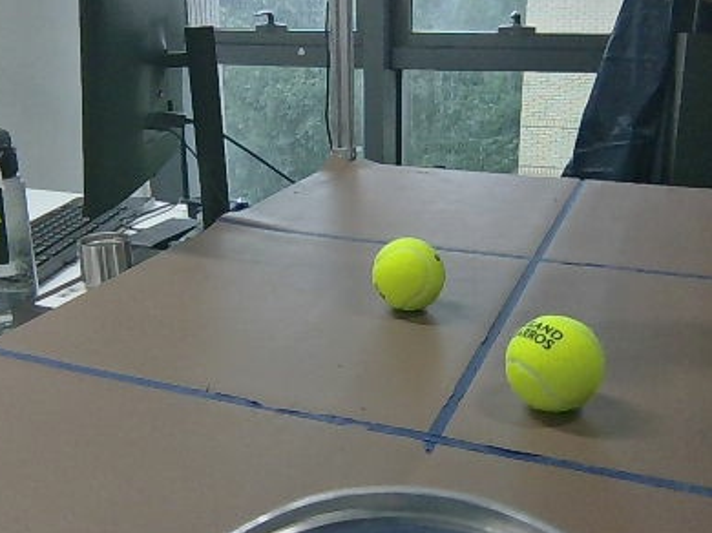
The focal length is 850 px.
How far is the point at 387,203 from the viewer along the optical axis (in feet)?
3.82

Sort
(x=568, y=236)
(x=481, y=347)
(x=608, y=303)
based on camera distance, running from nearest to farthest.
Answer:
(x=481, y=347)
(x=608, y=303)
(x=568, y=236)

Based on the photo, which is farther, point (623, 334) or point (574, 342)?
point (623, 334)

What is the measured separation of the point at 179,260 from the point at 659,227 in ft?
1.90

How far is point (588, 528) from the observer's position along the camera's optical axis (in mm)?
482

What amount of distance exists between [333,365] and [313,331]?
7.1cm

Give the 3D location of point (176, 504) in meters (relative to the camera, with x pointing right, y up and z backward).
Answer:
(-0.107, -0.142, -0.508)

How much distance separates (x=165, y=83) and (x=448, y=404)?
30.75 inches

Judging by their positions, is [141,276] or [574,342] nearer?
[574,342]

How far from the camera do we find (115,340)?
73.5 cm

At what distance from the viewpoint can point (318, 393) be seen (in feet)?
2.10

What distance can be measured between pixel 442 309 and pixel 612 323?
0.15 m

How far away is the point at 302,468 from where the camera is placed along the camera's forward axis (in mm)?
544

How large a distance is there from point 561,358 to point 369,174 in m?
0.79

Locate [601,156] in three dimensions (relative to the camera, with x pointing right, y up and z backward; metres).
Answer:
(0.672, 0.303, -2.324)

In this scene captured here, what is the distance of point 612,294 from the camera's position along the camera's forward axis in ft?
2.72

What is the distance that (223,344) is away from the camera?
0.72 m

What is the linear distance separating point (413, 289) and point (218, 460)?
27.4 centimetres

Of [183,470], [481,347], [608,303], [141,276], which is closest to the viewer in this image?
[183,470]

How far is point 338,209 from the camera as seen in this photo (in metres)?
1.15

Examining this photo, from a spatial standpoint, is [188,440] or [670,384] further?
[670,384]

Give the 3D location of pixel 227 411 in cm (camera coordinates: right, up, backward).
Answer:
(-9.3, -10.5, -61.4)

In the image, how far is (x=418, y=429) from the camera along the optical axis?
58.7 cm
